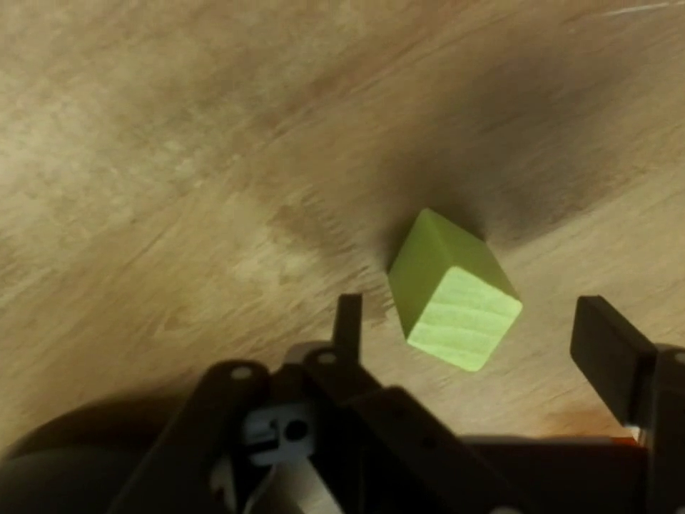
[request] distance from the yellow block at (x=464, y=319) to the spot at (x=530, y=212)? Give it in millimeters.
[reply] 50 mm.
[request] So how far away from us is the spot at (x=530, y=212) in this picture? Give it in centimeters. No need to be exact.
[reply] 17 cm.
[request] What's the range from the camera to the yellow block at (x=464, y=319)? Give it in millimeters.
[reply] 146 mm.
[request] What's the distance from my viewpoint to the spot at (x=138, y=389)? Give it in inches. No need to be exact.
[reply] 8 in.
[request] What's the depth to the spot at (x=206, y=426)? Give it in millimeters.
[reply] 97 mm.
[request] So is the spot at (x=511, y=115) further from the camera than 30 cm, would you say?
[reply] No.
